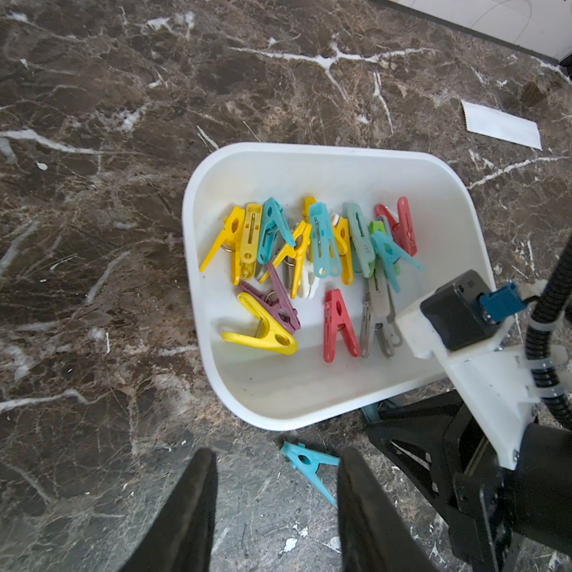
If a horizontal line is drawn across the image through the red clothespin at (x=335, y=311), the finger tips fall below it.
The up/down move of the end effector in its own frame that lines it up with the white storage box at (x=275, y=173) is 5 cm up.
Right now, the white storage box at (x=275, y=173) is 19 cm from the gripper tips.
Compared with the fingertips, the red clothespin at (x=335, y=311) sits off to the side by 5 cm to the right.
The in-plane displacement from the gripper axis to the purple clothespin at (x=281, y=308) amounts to 1 cm to the right and 4 cm down.
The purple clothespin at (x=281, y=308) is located 15 cm from the end effector's fingertips.
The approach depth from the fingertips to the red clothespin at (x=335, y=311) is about 16 cm.
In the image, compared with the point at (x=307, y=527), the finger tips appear higher.
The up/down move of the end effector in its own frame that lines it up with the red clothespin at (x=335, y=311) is 5 cm down.
